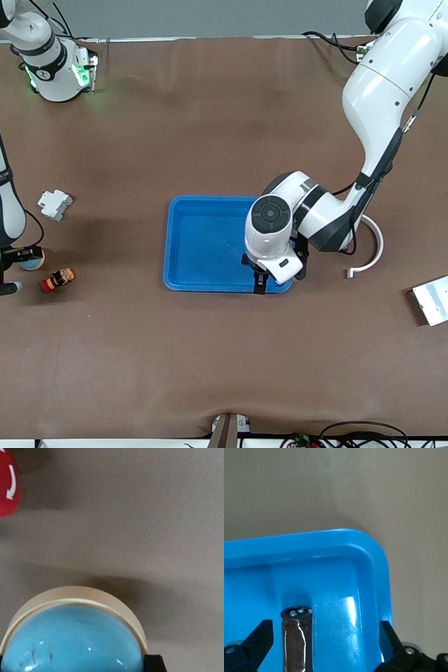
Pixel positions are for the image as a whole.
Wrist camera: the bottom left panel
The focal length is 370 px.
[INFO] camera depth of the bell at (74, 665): 13.4cm
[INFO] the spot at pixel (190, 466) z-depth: 15.1cm
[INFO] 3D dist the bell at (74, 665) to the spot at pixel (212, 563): 7.7cm
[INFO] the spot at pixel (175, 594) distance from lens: 17.6cm
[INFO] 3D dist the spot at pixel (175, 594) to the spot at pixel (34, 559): 6.9cm
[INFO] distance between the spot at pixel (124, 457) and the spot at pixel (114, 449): 0.5cm
